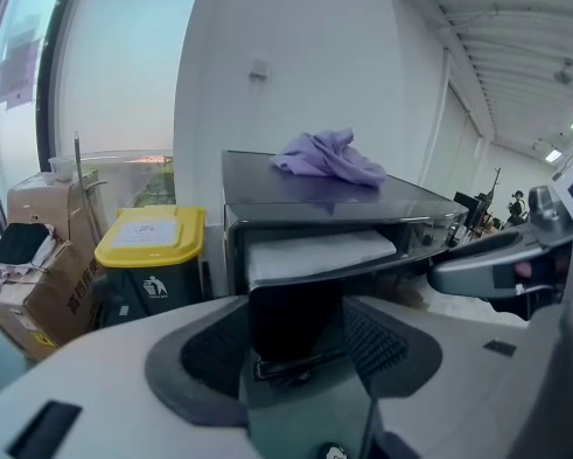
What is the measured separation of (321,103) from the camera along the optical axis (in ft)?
2.75

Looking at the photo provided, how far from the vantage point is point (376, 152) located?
1.18 m

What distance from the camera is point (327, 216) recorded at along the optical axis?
0.450 ft

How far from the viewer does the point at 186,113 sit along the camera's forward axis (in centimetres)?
61.6

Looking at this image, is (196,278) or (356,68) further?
(356,68)

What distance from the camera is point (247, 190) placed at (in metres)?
0.16

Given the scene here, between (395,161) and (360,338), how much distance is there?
1691mm

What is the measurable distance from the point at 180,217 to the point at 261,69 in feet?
2.57

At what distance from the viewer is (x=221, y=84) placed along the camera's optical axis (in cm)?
61.7

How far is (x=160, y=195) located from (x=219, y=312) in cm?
124.6

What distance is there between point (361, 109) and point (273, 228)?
1235mm

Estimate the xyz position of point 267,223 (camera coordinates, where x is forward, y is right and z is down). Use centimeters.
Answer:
(14.5, -1.5, -0.5)

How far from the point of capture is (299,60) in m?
0.67

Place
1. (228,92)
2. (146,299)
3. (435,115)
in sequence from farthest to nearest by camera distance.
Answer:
(435,115) → (228,92) → (146,299)

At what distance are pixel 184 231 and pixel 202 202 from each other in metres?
0.32

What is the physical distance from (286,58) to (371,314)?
105.9cm

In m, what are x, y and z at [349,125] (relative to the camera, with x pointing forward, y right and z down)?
(0.979, 0.408, -0.669)

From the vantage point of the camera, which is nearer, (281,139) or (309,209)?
(309,209)

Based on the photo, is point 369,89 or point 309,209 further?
point 369,89

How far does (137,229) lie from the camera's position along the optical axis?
52.8 cm

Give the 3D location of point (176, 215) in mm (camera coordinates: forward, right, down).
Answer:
(671, -459, -51)

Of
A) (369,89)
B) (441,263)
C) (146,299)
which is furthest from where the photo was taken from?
(369,89)

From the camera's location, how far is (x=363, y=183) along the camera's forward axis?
1.060ft
